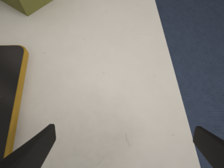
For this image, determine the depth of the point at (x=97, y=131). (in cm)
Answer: 11.8 cm
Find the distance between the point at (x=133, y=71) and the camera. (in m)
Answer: 0.151 m
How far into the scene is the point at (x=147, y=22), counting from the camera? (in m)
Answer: 0.191 m
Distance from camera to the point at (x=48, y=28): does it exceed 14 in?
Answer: No
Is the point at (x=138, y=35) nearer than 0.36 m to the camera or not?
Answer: Yes
